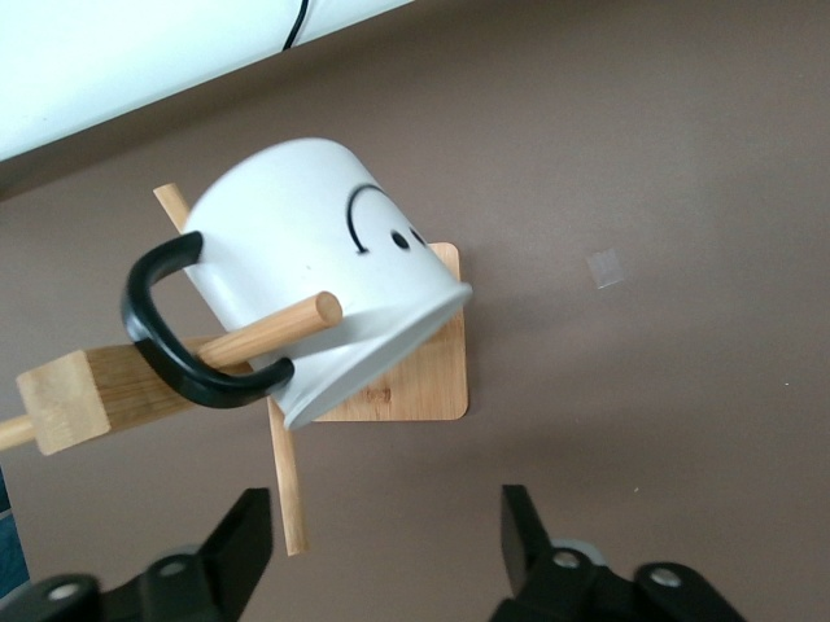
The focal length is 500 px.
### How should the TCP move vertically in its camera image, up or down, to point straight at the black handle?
up

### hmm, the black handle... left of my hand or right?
left

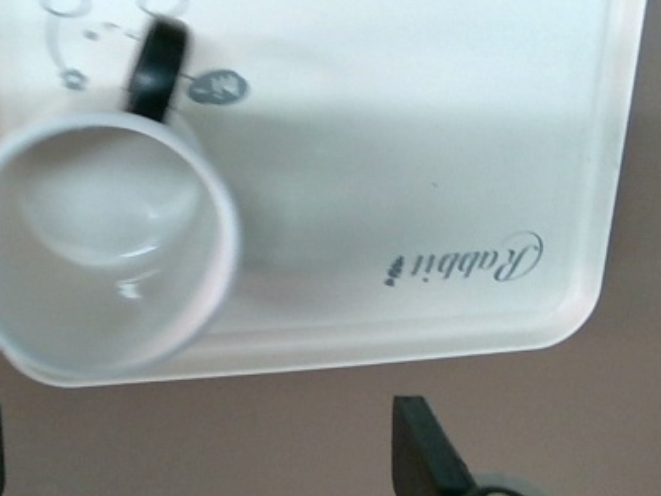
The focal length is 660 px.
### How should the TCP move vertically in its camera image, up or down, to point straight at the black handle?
up

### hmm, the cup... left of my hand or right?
left

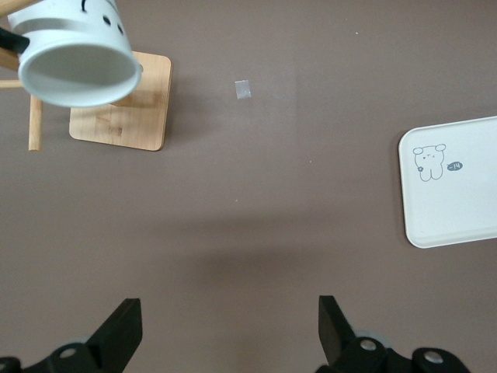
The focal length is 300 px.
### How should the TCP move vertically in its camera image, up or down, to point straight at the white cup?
up

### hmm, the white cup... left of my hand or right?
left

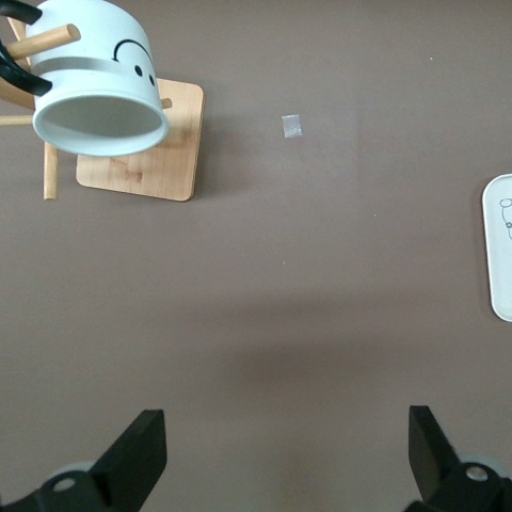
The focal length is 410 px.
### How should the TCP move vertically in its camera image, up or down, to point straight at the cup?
up

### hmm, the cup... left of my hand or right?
left

